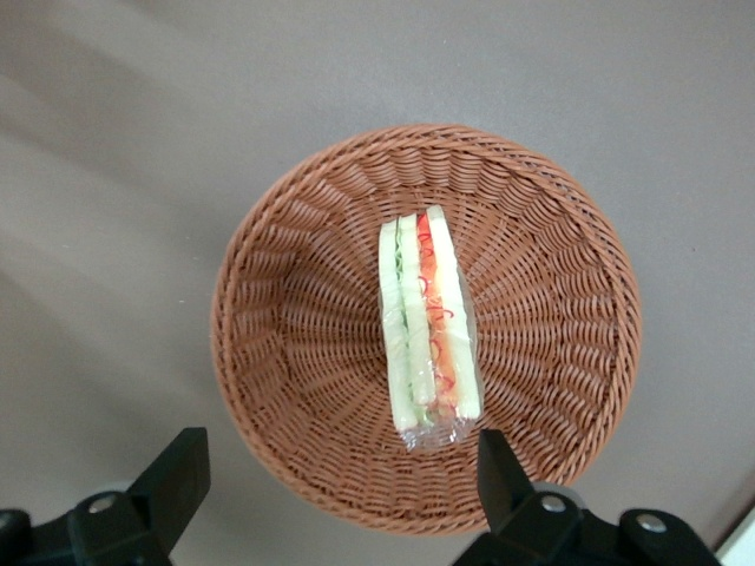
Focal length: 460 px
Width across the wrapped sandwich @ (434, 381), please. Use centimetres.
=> Maybe 5.3 cm.
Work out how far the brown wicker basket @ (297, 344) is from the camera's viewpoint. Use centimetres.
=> Depth: 36.2 cm.
